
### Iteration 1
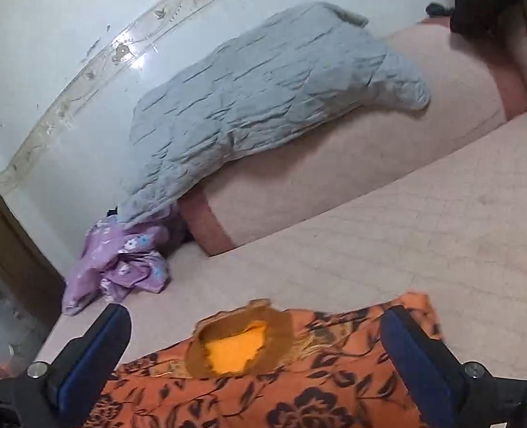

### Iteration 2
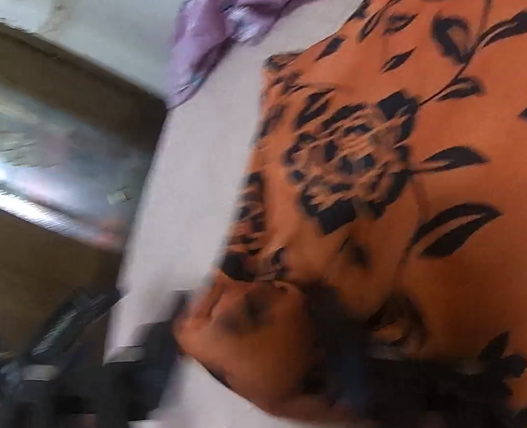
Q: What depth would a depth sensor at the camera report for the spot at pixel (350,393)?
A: 6.7 cm.
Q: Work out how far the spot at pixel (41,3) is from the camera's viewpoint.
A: 64.4 cm.
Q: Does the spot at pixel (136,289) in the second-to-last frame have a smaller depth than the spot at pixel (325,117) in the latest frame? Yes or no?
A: No.
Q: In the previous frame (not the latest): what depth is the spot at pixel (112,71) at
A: 74.0 cm.
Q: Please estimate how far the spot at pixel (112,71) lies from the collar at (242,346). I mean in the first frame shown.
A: 83.3 cm.
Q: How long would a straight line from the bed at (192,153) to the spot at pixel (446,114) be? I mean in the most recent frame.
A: 39.8 cm.
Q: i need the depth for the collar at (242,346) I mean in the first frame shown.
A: 32.2 cm.
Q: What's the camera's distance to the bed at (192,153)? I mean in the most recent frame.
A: 44.8 cm.
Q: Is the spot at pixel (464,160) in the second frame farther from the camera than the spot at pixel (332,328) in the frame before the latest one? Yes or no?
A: No.
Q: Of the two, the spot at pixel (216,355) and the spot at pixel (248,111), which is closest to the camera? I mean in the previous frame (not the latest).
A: The spot at pixel (216,355).
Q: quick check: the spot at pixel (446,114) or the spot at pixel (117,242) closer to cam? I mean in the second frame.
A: The spot at pixel (446,114).
